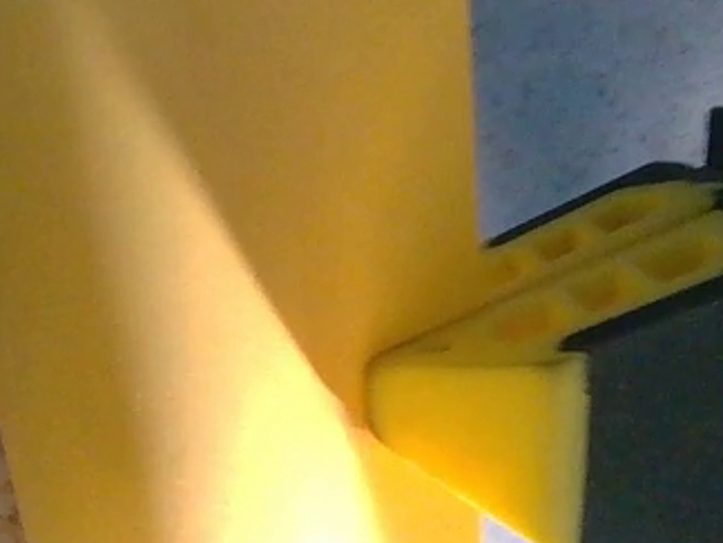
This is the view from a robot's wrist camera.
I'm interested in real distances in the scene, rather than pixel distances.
The direct distance between pixel 561,398 and pixel 494,445 works out to 0.014 m.
By my estimate, pixel 30,291 is 0.109 m from the camera.
The distance from the camera to pixel 199,30 is 0.113 m.
The estimated depth of pixel 561,398 from the camera is 0.124 m.
